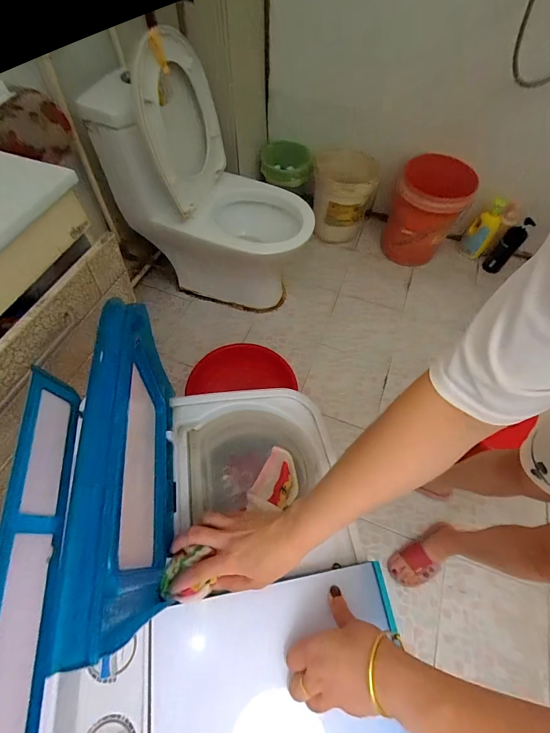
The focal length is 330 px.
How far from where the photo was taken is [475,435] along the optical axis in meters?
0.303

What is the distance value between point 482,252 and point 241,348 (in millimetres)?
1237

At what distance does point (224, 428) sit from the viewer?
1.746 feet

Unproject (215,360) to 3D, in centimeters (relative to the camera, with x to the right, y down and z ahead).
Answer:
(-21.2, -2.1, 116.7)

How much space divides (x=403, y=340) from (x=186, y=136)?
41.83 inches

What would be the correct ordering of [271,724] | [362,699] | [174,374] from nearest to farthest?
[362,699] → [271,724] → [174,374]

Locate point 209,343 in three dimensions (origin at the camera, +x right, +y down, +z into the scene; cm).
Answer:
(-28.5, -9.7, 142.3)

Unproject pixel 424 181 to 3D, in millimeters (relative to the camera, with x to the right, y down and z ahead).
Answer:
(542, -668, 1190)

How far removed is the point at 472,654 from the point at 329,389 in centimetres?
84.6

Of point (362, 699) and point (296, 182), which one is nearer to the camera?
point (362, 699)

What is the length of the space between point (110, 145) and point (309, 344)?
900 millimetres

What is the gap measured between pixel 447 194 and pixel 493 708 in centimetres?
150.1

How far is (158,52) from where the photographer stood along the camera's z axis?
73.1 centimetres

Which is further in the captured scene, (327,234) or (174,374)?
(327,234)

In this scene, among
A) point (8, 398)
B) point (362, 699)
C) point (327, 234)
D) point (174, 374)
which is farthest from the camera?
point (327, 234)

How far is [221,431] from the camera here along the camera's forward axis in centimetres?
53.2

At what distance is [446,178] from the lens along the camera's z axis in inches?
49.30

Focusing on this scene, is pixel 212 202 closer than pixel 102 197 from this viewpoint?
No

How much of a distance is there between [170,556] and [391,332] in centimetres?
123.2

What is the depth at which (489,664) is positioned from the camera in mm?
882

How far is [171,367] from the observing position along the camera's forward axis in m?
1.218

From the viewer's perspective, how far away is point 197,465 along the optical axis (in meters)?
0.507

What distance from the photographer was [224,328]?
1.421m
